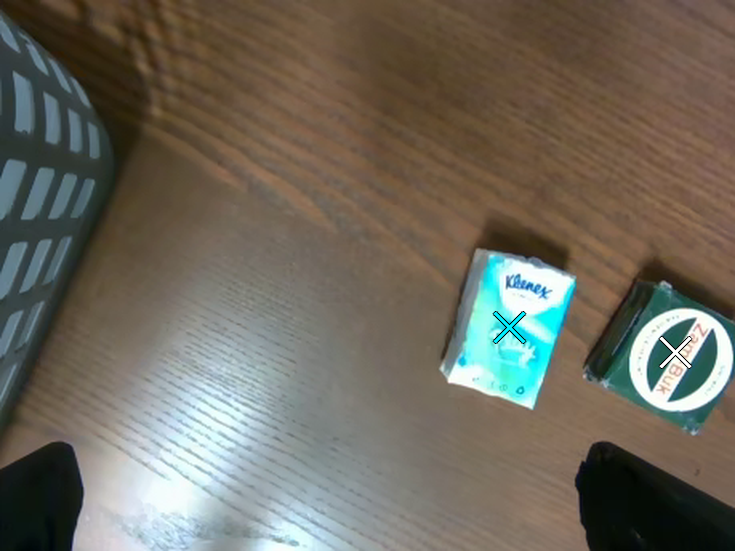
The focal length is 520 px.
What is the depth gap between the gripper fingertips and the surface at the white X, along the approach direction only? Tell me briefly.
163 mm from the fingertips.

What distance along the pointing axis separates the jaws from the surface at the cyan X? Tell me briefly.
About 167 mm.

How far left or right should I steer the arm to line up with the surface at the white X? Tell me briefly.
Estimate: 188 mm to the right.

